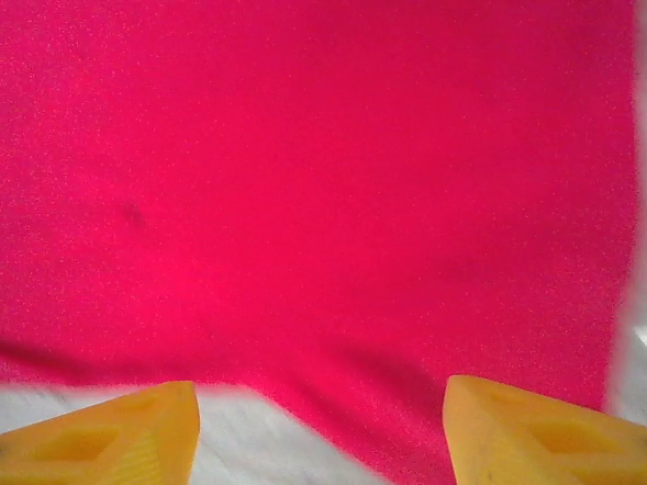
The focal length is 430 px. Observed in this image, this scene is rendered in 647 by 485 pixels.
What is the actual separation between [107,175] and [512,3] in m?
0.235

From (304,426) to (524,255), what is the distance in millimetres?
164

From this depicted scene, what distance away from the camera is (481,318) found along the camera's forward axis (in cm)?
21.2

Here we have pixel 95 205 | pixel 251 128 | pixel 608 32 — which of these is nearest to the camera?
pixel 608 32

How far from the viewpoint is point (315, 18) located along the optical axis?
0.204m

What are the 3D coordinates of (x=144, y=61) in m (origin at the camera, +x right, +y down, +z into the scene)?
(-0.100, -0.101, 0.236)

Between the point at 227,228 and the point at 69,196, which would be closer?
the point at 227,228

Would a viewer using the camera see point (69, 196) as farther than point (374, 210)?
Yes

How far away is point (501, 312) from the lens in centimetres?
20.9

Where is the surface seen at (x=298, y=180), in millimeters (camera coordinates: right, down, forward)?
(-13, -32, 222)

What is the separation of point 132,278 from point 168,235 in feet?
0.141

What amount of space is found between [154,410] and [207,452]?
10.01 inches

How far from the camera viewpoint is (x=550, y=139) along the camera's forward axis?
7.28 inches

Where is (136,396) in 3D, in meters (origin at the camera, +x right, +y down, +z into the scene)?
(-0.037, 0.030, 0.083)

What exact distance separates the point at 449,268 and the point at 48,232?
10.35 inches

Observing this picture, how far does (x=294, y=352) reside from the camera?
246mm

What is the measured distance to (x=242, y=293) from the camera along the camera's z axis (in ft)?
0.813

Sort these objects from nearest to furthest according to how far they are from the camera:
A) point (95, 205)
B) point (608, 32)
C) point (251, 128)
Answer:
1. point (608, 32)
2. point (251, 128)
3. point (95, 205)

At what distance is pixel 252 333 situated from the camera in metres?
0.252

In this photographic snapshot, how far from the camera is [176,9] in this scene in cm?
22.6

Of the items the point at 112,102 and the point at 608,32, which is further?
the point at 112,102

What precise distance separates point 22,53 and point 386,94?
23.8cm

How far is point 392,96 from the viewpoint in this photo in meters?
0.199
